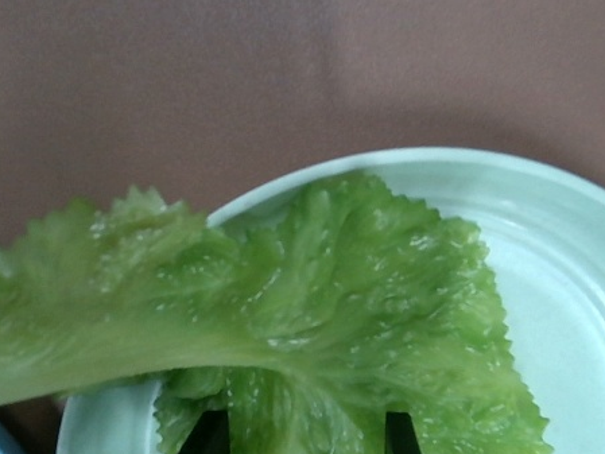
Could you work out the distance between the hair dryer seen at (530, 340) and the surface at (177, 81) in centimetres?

This photo doesn't show any hair dryer.

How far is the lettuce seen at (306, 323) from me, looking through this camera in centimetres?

12.3 centimetres.

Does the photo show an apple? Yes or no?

No.

